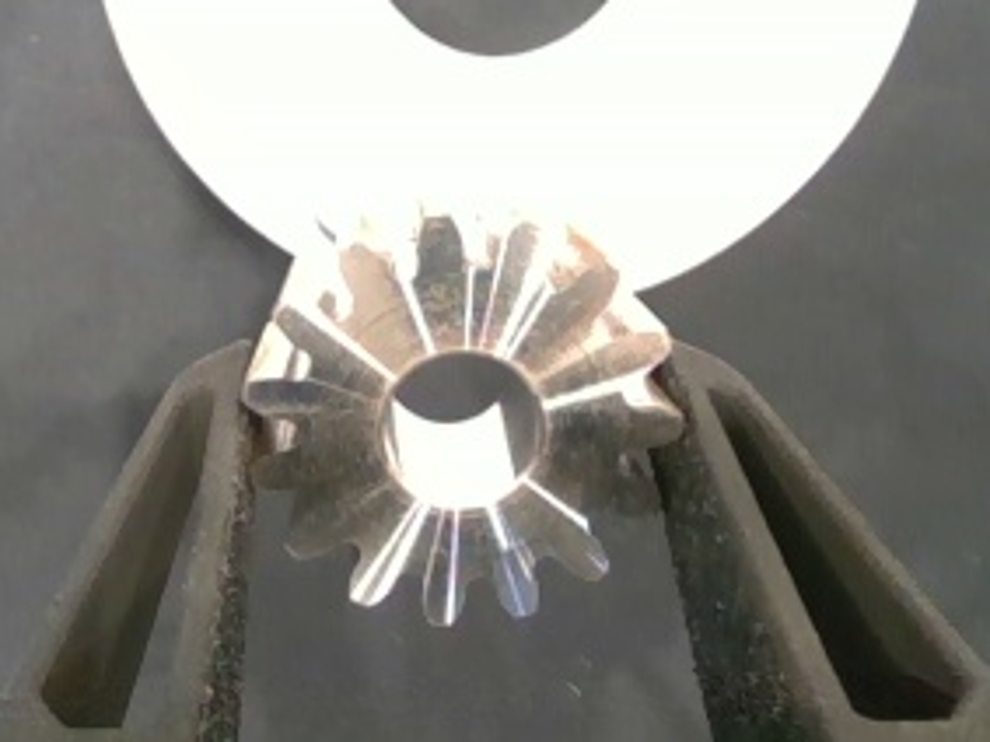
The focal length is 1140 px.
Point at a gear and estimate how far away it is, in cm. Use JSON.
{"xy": [435, 302], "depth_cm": 10.5}
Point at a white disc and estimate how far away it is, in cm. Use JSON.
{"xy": [645, 131], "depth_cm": 19.5}
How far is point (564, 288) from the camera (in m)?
0.104
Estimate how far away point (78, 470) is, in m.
0.225
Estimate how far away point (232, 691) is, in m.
0.091
